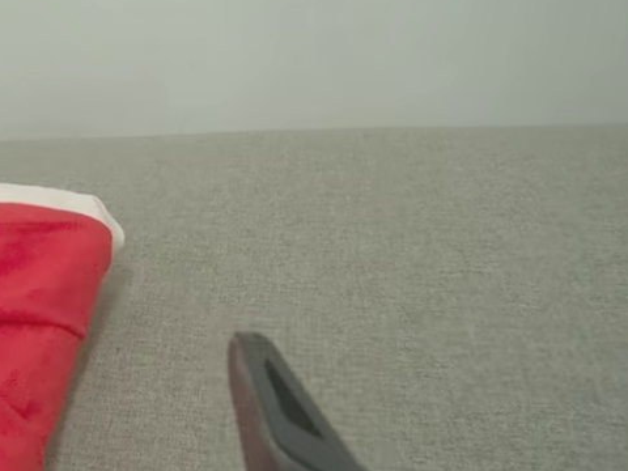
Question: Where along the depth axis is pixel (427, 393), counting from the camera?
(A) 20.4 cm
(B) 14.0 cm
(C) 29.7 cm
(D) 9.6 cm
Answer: A

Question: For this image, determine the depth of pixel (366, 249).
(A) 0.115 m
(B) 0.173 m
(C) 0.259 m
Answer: C

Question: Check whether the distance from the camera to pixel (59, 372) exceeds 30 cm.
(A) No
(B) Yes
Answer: A

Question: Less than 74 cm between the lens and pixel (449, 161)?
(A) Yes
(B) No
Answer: A

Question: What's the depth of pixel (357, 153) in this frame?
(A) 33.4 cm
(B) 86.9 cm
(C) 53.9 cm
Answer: A

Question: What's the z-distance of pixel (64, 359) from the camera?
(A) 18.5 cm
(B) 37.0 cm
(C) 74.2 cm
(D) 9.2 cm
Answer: A

